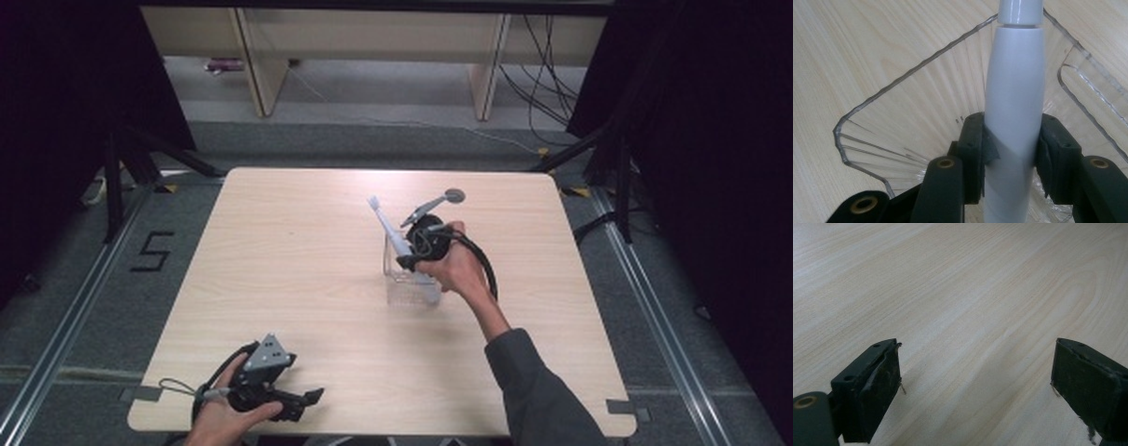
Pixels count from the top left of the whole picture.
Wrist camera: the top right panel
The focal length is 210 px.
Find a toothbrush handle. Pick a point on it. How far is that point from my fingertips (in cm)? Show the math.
Where the fingertips would meet: at (1006, 127), depth ~ 11.2 cm
Toothbrush handle: at (1012, 105), depth ~ 7.9 cm
Forward = object depth - fingertip depth = 7.9 - 11.2 = -3.3 cm
Right of the fingertips ~ 0.0 cm
Down from the fingertips ~ -1.0 cm
Distance = sqrt(forward**2 + right**2 + down**2) = sqrt((-3.3)**2 + 0.0**2 + (-1.0)**2) = 3.4 cm
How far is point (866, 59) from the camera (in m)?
0.21
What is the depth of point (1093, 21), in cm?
22.1
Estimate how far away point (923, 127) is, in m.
0.18
